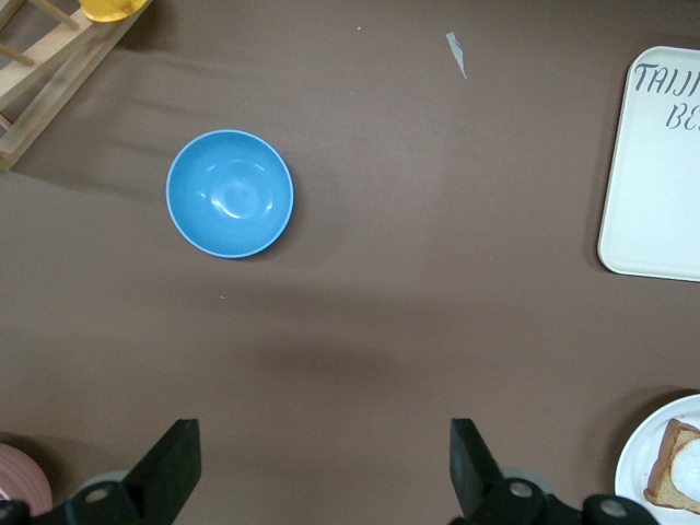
Estimate depth: the spot at <475, 439>.
Answer: 0.132 metres
Does the spot at <269, 364> lie beyond 0.28 metres of the camera?
Answer: yes
Estimate the camera's range to the spot at <558, 347>.
Answer: 0.531 metres
Give the depth of the spot at <459, 95> relative to the camera.
Answer: 0.491 metres
Farther one, the spot at <170, 502> or the spot at <633, 94>?
Answer: the spot at <633, 94>
Give me the range from the camera to the spot at <116, 105>.
Answer: 0.483 metres
How far off is the spot at <475, 439> from the spot at <116, 105>?
Answer: 0.527 metres
